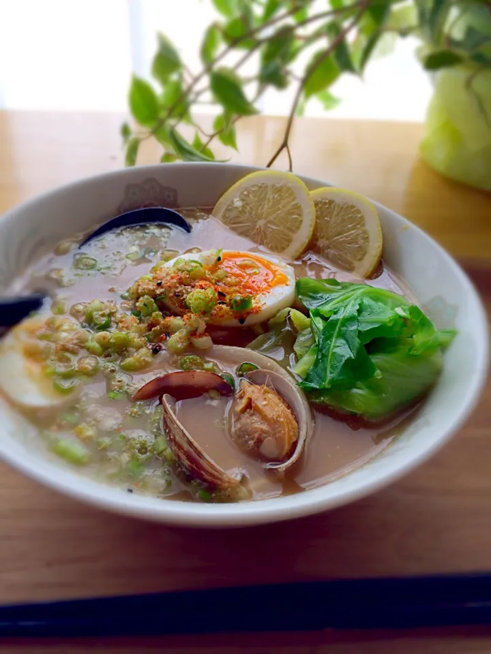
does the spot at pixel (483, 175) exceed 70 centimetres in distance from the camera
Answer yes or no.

no

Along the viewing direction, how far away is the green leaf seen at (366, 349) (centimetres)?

Maybe 32 centimetres.

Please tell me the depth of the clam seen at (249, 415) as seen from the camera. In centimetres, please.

I'd estimate 31 centimetres.

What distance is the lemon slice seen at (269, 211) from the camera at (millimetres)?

Its depth is about 385 millimetres.

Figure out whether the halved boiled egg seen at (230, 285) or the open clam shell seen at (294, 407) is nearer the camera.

The open clam shell is nearer.

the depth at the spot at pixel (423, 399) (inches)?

Looks like 13 inches.

